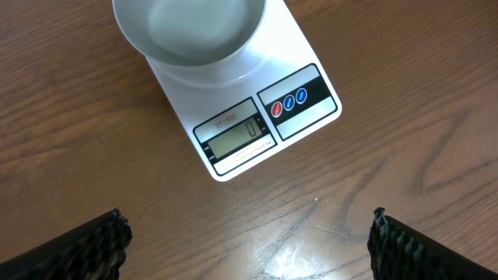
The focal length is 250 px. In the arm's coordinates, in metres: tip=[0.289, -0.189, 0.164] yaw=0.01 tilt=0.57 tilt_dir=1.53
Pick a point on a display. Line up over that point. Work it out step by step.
Display: at (246, 131)
Spot straight below the gripper: (244, 190)
Error right in the image ≈ 0.001 m
Error up in the image ≈ 0.059 m
Image right, in the arm's axes = (cos(yaw), sin(yaw)) = (cos(0.01), sin(0.01)) = (1.000, 0.010)
Image up, in the arm's axes = (-sin(yaw), cos(yaw)) = (-0.010, 1.000)
Move = error right × image right + error up × image up = 0.001 × (1.000, 0.010) + 0.059 × (-0.010, 1.000) = (0.000, 0.059) m
Goal = tip + move = (0.289, -0.189) + (0.000, 0.059) = (0.289, -0.130) m
Distance to move = √(0.000² + 0.059²) = 0.059 m
Lined up before moving (within 0.02 m)? 0.059 ≥ 0.02, so no
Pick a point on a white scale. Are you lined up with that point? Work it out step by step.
White scale: at (250, 107)
Spot straight below the gripper: (244, 190)
Error right in the image ≈ 0.004 m
Error up in the image ≈ 0.083 m
Image right, in the arm's axes = (cos(yaw), sin(yaw)) = (cos(0.01), sin(0.01)) = (1.000, 0.010)
Image up, in the arm's axes = (-sin(yaw), cos(yaw)) = (-0.010, 1.000)
Move = error right × image right + error up × image up = 0.004 × (1.000, 0.010) + 0.083 × (-0.010, 1.000) = (0.003, 0.083) m
Goal = tip + move = (0.289, -0.189) + (0.003, 0.083) = (0.292, -0.106) m
Distance to move = √(0.003² + 0.083²) = 0.083 m
Lined up (within 0.02 m)? 0.083 ≥ 0.02, so no
